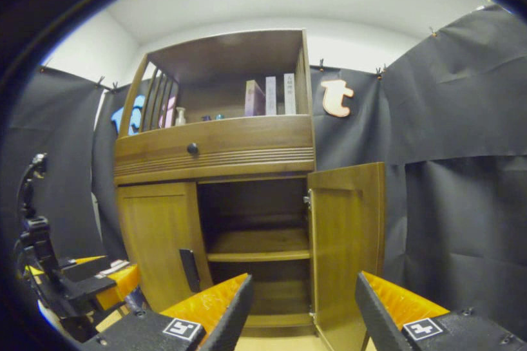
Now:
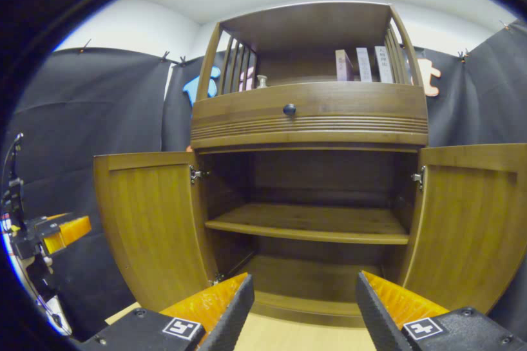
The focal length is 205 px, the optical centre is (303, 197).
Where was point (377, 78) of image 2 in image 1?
[281, 107]
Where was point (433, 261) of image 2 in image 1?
[328, 271]
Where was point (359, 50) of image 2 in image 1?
[268, 79]
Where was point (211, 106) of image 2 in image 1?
[131, 144]
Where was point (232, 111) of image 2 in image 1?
[147, 149]
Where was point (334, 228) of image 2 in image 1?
[245, 250]
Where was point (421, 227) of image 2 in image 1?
[315, 242]
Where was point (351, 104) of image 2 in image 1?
[246, 139]
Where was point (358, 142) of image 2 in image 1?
[251, 173]
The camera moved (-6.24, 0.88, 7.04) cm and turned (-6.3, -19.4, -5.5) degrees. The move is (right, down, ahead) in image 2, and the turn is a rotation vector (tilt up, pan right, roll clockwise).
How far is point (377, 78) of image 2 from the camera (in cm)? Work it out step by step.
Same point in image 1: (281, 107)
Lens distortion: too large to triangulate
Depth by eye ≈ 57.8 cm
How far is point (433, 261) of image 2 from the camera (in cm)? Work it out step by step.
Same point in image 1: (328, 271)
Lens distortion: too large to triangulate
Depth by eye ≈ 28.6 cm
